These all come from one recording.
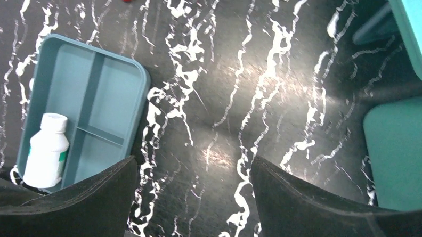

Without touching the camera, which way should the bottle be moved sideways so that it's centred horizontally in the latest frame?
Right
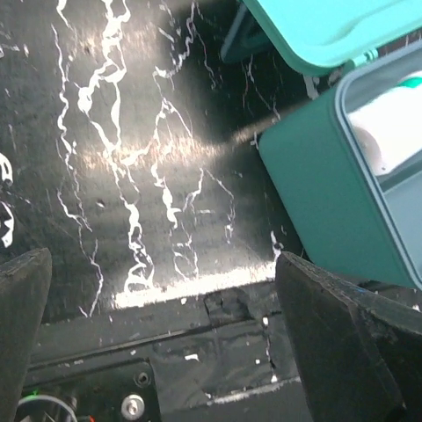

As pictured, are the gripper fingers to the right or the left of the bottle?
Left
